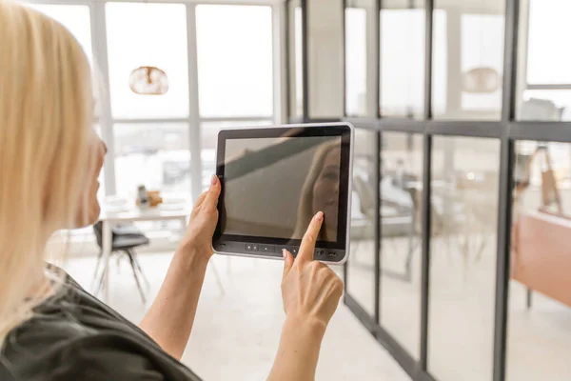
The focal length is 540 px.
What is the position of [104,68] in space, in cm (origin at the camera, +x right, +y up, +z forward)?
(-185, 125, 549)

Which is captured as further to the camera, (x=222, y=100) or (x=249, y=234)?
(x=222, y=100)

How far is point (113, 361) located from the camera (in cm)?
68

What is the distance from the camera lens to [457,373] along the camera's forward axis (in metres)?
2.58

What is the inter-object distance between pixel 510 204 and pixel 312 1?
3.13 metres

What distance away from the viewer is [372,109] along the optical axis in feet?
11.6

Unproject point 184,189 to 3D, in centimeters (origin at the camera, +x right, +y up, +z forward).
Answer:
(-112, 2, 596)

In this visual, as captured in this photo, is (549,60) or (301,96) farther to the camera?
(301,96)

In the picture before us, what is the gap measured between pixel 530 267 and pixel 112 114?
15.3 feet

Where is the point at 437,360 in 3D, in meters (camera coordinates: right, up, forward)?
(0.77, -0.86, 2.74)

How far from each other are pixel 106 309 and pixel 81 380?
0.54ft

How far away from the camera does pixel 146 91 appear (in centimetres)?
434

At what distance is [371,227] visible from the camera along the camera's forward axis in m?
3.73

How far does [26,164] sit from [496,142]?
1.89 meters

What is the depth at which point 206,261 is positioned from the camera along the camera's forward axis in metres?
1.23

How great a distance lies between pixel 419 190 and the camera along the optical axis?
9.94 ft

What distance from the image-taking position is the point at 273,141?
123cm

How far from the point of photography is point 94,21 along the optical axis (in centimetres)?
546

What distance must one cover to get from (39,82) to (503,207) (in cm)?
180

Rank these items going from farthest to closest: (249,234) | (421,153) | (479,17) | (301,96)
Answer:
(301,96) → (421,153) → (479,17) → (249,234)

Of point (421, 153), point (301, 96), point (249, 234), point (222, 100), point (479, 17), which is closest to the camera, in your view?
point (249, 234)

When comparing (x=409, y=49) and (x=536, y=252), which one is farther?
(x=409, y=49)

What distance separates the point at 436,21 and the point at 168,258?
12.6 ft
